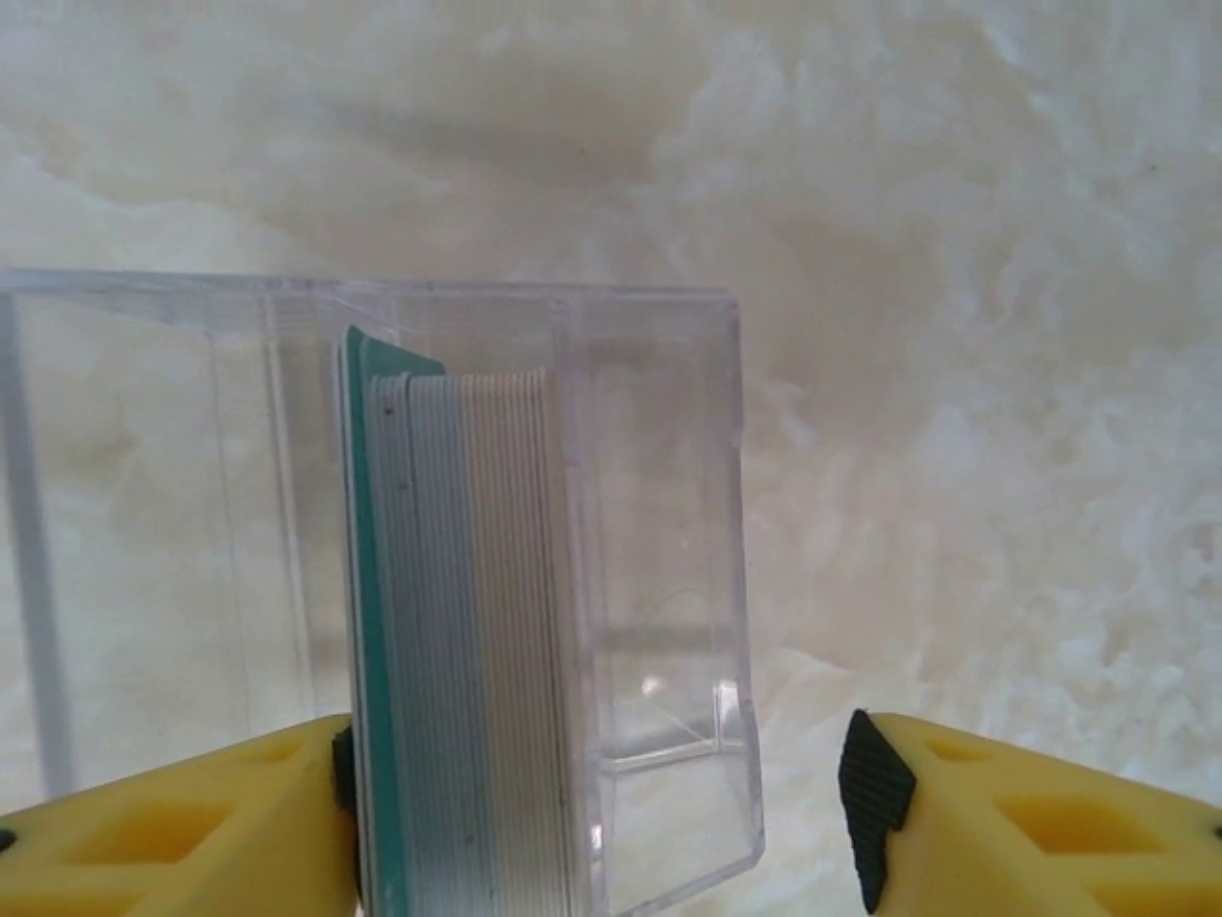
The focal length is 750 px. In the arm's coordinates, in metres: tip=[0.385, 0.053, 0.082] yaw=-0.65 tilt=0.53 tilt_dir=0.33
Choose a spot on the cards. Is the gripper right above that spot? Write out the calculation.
Cards: pixel (468, 633)
Spot straight below the gripper: (508, 622)
Gap right in the picture ≈ -0.019 m
Gap up in the picture ≈ 0.016 m
Picture right, in the arm's axes = (cos(yaw), sin(yaw)) = (cos(-0.65), sin(-0.65)) = (0.796, -0.605)
Picture up, in the arm's axes = (-sin(yaw), cos(yaw)) = (0.605, 0.796)
Move = gap right × picture right + gap up × picture up = -0.019 × (0.796, -0.605) + 0.016 × (0.605, 0.796) = (-0.005, 0.024) m
New position = tip + move = (0.385, 0.053) + (-0.005, 0.024) = (0.380, 0.077) m
Distance to move = √((-0.005)² + 0.024²) = 0.025 m
Lined up (within 0.02 m)? 0.025 ≥ 0.02, so no
